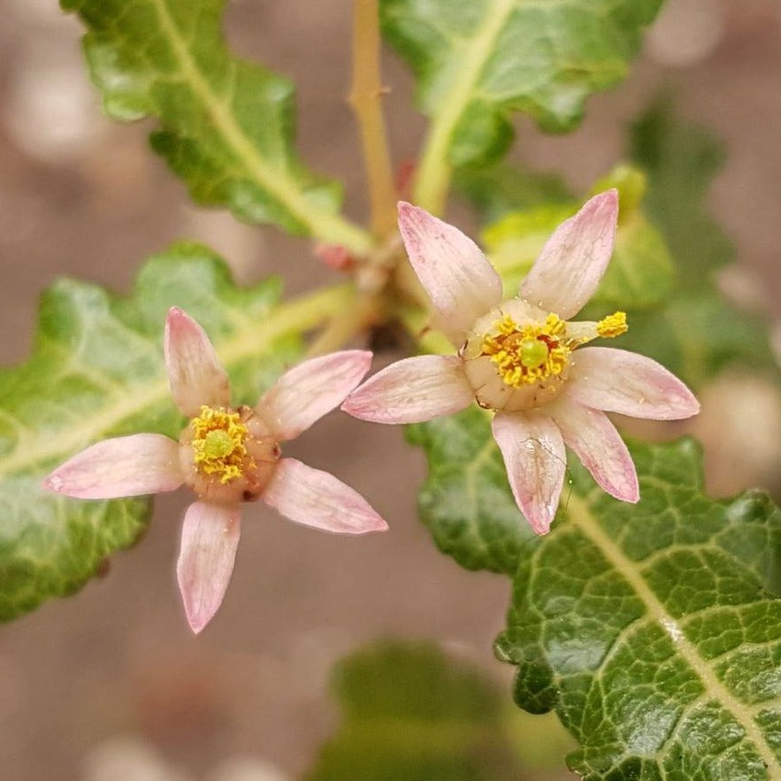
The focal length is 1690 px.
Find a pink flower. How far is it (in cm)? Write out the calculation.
Position in the image: (527, 357)
Opposite edges: (400, 203), (639, 495)
Apparent size = √((639 - 400)² + (495 - 203)²) = 377 px
Real size ≈ 2.2 cm
Depth = focal length · real size / apparent size = 1690 · 2.2 / 377 = 9.9 cm
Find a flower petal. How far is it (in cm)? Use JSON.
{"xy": [627, 386], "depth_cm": 9.9}
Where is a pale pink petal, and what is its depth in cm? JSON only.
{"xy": [119, 468], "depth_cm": 10.0}
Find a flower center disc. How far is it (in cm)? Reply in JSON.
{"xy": [527, 350], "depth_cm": 9.9}
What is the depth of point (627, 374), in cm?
9.9
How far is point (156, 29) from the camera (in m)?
0.117
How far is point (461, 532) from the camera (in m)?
0.113
